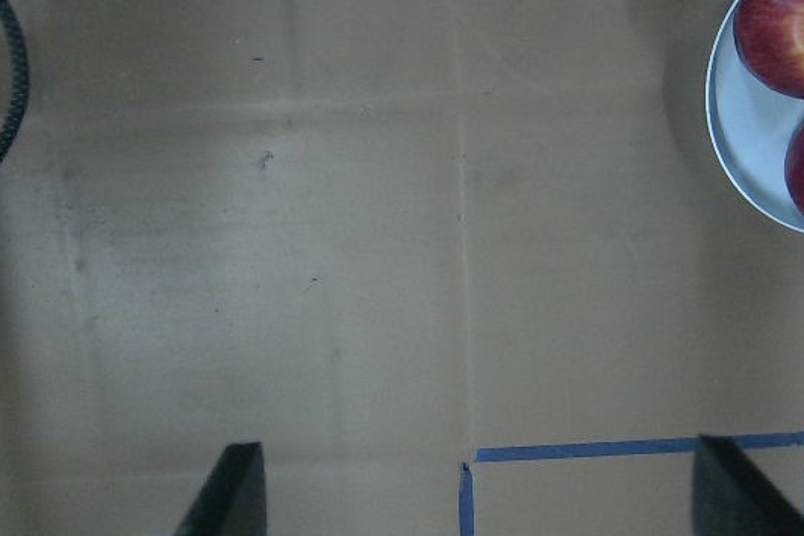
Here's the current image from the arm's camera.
sideways move to the plate near (754, 120) ... 0.191 m to the right
the plate near (754, 120) offset above or below gripper aim (wrist camera) ... 0.084 m up
TCP approach distance the plate near (754, 120) ... 0.278 m
